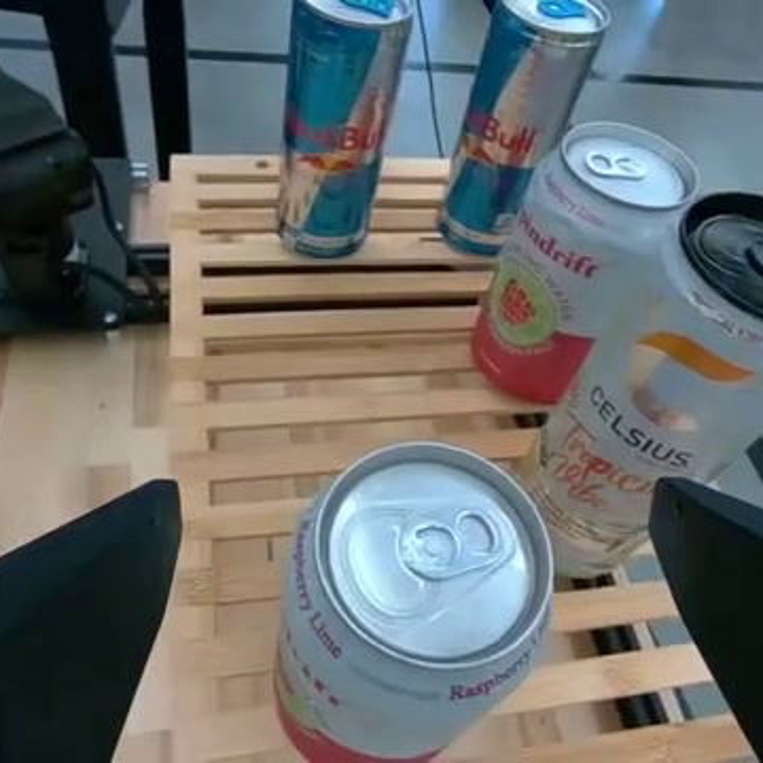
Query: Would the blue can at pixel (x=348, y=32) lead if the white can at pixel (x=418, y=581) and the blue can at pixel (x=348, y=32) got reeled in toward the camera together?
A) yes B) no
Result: B
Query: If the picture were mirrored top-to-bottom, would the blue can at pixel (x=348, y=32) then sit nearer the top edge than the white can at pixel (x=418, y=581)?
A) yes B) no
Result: B
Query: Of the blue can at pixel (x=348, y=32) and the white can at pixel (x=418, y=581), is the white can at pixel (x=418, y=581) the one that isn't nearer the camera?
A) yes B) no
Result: B
